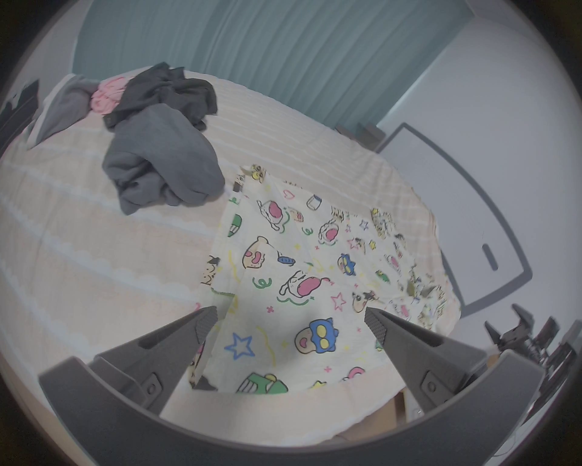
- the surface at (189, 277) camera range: 14.0 centimeters.
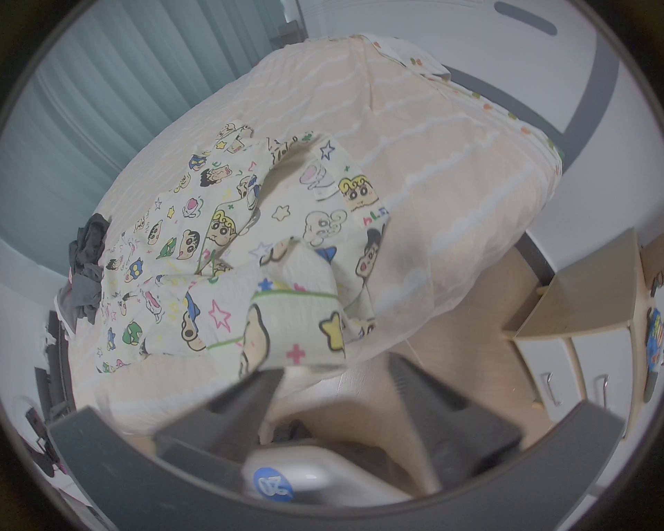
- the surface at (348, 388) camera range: 48.6 centimeters.
